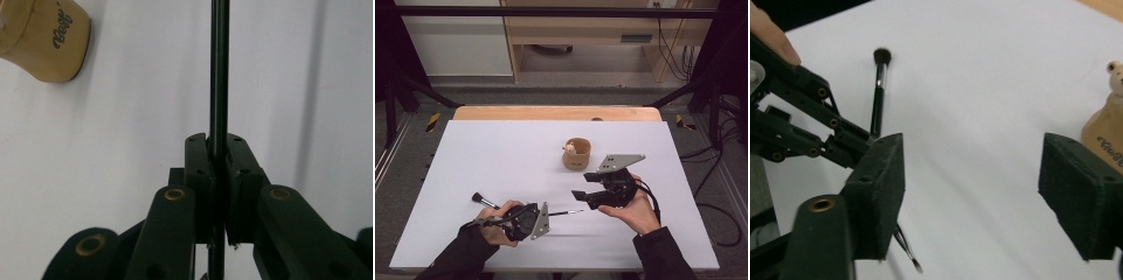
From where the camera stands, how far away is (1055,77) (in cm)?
33.1

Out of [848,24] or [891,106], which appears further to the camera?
[848,24]

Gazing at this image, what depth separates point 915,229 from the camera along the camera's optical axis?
0.245 m

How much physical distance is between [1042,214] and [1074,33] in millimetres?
278

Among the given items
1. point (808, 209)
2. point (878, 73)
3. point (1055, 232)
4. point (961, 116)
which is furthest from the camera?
point (878, 73)

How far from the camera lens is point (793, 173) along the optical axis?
0.974 feet

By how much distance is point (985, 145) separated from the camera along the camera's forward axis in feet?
0.940

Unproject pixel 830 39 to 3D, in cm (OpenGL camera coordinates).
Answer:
(-16.9, 16.0, -43.9)

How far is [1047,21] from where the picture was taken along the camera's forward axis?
398 millimetres

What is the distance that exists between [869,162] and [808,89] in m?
0.117

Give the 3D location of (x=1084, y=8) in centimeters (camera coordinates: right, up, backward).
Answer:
(23.0, 20.5, -40.8)

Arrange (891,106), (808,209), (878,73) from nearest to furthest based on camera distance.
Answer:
(808,209) < (891,106) < (878,73)

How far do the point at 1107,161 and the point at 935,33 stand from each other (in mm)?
299

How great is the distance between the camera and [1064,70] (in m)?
0.335

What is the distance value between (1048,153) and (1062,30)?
360 millimetres

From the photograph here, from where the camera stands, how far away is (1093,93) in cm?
30.8

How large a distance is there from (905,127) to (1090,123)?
0.192 metres

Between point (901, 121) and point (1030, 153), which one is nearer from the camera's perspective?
point (1030, 153)

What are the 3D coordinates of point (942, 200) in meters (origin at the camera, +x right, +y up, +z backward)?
(0.006, -0.057, -0.257)

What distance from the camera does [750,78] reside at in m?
0.109

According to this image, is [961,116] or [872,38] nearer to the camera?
[961,116]

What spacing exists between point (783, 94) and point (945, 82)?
0.214 meters

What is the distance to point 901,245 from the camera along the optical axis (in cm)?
23.3
